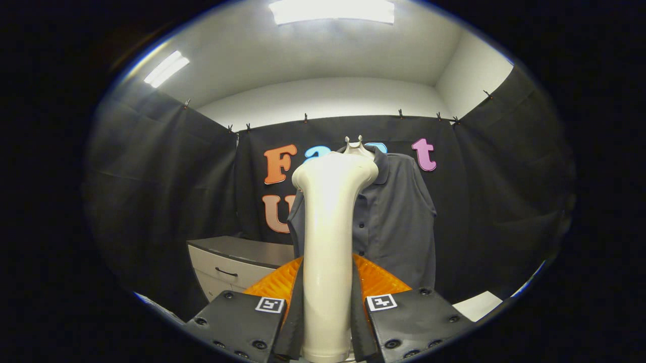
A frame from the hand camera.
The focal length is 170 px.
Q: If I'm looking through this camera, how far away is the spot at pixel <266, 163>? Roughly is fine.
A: 4 feet
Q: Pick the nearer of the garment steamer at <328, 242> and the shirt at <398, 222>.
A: The garment steamer
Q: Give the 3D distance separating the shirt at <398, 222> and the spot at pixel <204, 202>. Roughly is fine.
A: 4 feet
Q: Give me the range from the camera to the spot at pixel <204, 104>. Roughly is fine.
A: 7 feet
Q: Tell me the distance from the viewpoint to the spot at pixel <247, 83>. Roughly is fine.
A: 7 feet
